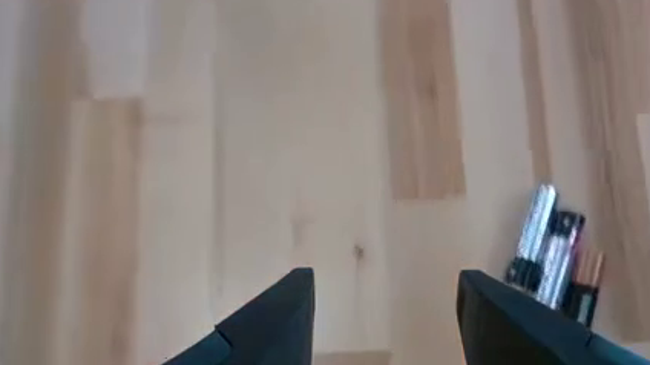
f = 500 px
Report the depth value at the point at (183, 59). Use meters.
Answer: I'd say 0.294 meters.
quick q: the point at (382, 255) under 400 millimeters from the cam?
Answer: Yes.
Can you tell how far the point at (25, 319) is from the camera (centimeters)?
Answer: Maybe 27.2 centimeters.
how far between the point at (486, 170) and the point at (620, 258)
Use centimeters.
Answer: Roughly 7.6 centimeters.
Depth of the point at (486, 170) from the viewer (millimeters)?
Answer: Estimated at 251 millimeters.
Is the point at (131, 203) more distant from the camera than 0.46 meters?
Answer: No.
